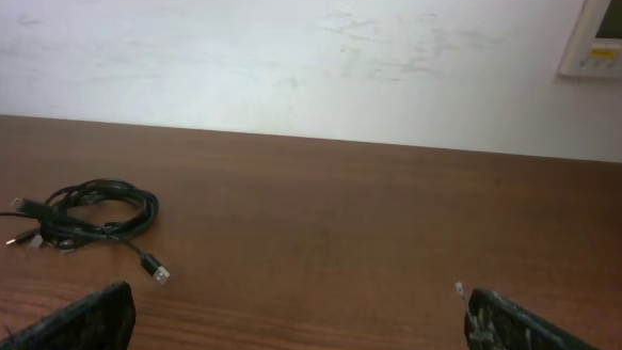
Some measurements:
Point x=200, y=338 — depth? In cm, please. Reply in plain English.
Point x=200, y=338 has a depth from the camera of 26.9 centimetres.
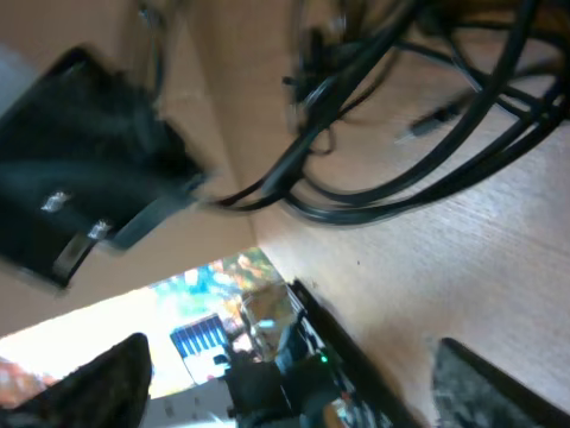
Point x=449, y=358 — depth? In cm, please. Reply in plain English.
Point x=449, y=358 has a depth from the camera of 8.4 centimetres.
